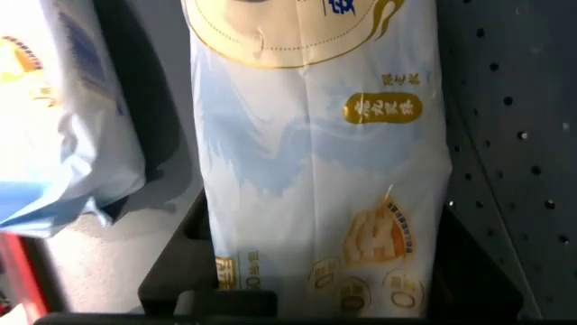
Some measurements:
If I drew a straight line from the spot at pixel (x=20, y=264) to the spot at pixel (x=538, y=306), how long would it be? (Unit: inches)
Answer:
14.5 inches
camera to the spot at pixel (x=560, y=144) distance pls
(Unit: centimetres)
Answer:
19.5 centimetres
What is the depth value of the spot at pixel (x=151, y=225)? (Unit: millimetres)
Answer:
194 millimetres
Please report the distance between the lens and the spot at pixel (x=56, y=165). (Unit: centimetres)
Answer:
10.3 centimetres
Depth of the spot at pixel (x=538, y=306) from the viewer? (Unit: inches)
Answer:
9.4 inches
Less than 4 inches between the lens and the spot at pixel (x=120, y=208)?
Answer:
No
